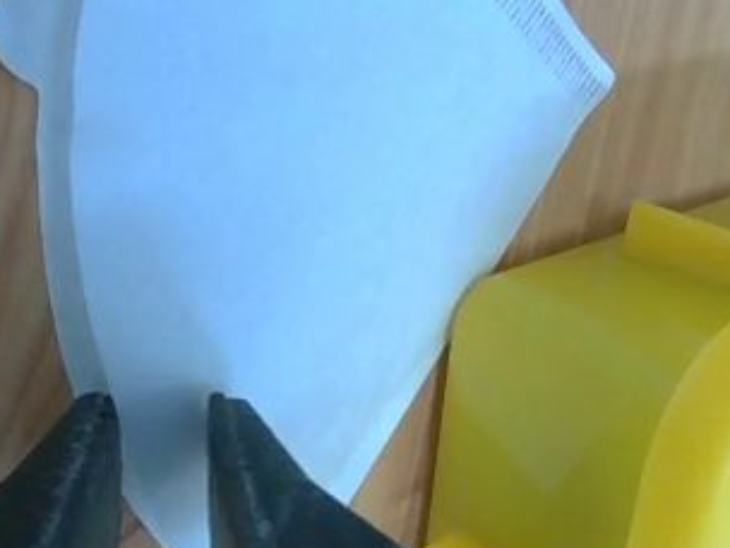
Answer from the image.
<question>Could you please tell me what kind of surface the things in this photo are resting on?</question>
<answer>They are resting on a brown surface with a wood-grain look.</answer>
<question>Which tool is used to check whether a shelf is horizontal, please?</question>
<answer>A spirit level</answer>
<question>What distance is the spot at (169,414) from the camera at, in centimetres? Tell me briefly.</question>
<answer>It's roughly 15.1 cm from the lens.</answer>
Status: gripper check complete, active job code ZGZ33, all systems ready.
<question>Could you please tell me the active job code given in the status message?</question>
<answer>ZGZ33</answer>
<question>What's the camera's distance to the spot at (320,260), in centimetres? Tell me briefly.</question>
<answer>It's about 16.2 cm away.</answer>
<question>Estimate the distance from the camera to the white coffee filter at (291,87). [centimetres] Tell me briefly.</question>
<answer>Maybe 14.6 cm.</answer>
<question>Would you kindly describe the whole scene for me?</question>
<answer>A pale paper coffee filter lies on a wood-grain surface, with a crimped seam visible near the top right. A yellow plastic object sits beside it on the right. Two dark gripper fingers reach in from the bottom edge, over the paper.</answer>
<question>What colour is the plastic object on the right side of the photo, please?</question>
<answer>Yellow</answer>
